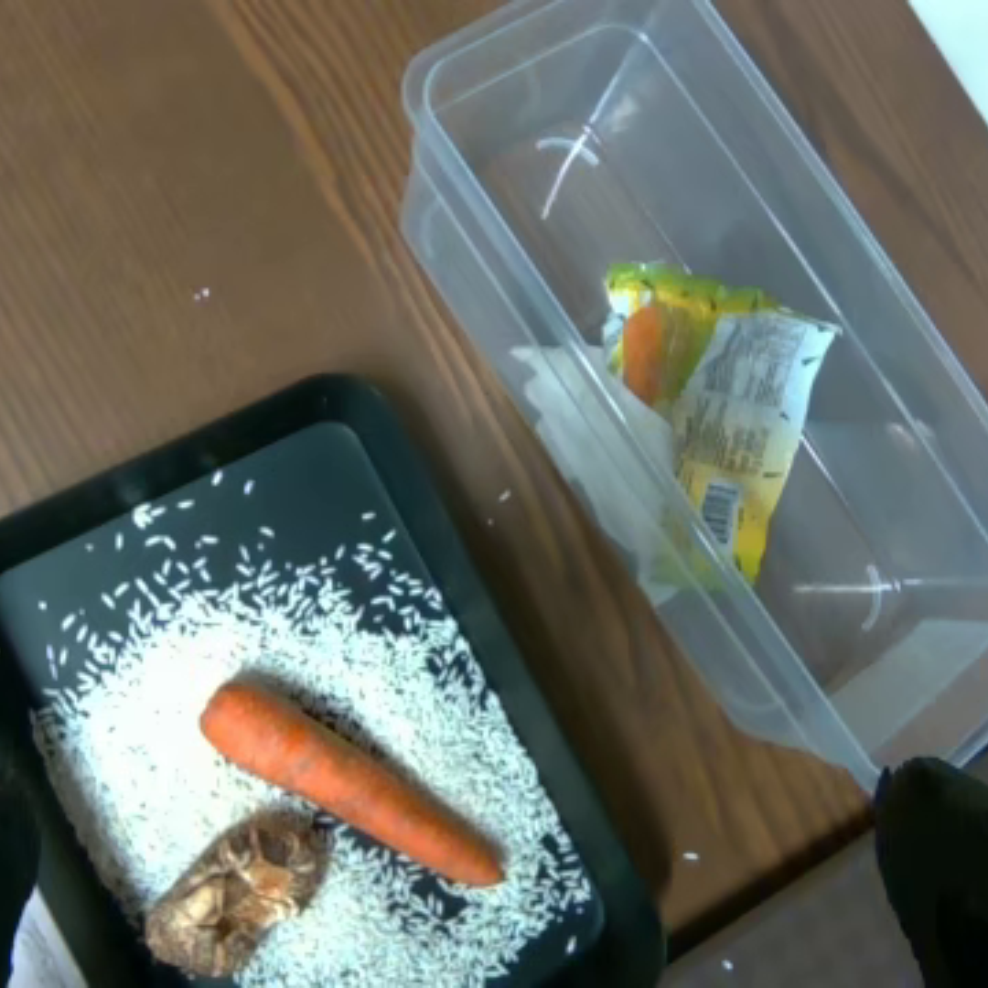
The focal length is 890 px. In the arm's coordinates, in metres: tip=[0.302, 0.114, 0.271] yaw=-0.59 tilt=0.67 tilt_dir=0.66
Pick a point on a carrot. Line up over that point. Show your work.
Carrot: at (262, 731)
Going straight down, the gripper lands at: (286, 690)
Gap right in the image ≈ -0.011 m
Gap up in the image ≈ -0.013 m
Image right, in the arm's axes = (cos(yaw), sin(yaw)) = (cos(-0.59), sin(-0.59)) = (0.831, -0.556)
Image up, in the arm's axes = (-sin(yaw), cos(yaw)) = (0.556, 0.831)
Move = gap right × image right + gap up × image up = -0.011 × (0.831, -0.556) + (-0.013) × (0.556, 0.831) = (-0.016, -0.005) m
New position = tip + move = (0.302, 0.114) + (-0.016, -0.005) = (0.286, 0.109) m
Distance to move = √((-0.016)² + (-0.005)²) = 0.017 m
Already lined up (within 0.02 m)? 0.017 < 0.02, so yes
